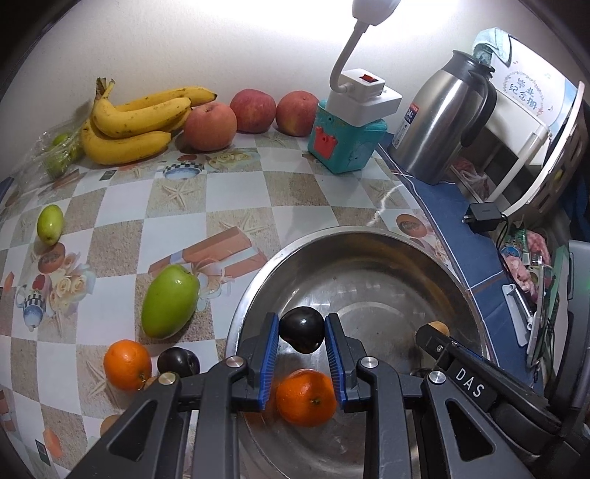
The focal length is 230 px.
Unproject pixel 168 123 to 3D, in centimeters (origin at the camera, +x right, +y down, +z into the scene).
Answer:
(-17.5, -18.4, 22.7)

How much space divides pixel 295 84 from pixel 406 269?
1.207 feet

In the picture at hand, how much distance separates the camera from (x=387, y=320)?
0.192m

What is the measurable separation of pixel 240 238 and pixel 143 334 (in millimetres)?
120

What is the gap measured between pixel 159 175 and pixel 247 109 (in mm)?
159

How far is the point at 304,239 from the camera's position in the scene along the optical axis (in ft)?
0.581

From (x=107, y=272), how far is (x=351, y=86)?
29.4 cm

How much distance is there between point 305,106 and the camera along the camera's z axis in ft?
0.951

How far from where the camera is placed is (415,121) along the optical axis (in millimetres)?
304

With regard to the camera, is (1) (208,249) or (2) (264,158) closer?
(1) (208,249)

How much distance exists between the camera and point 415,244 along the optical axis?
0.205m

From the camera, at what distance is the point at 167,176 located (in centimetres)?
22.3

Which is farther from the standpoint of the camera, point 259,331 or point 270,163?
point 270,163

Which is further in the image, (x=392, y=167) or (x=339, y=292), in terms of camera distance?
(x=392, y=167)

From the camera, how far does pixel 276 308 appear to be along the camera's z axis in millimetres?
164

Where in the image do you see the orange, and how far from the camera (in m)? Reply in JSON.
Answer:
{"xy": [306, 398], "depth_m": 0.115}

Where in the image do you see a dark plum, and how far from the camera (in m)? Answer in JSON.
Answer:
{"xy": [301, 330], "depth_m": 0.115}

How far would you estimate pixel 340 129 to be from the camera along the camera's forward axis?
238mm

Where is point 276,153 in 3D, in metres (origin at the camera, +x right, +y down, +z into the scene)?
(-0.031, -0.148, 0.290)
